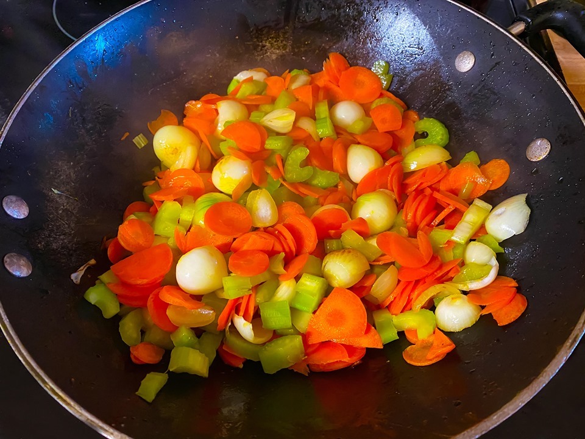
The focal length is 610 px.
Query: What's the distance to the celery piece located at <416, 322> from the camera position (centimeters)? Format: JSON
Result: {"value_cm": 31.5}
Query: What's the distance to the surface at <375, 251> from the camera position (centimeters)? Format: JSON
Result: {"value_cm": 33.3}
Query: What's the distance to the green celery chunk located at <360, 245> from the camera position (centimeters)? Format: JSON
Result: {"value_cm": 33.1}
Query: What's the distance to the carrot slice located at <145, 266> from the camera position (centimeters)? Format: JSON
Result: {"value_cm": 32.3}
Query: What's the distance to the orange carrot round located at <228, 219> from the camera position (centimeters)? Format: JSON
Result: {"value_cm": 32.8}
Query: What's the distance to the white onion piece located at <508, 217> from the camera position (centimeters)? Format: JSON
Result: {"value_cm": 32.5}
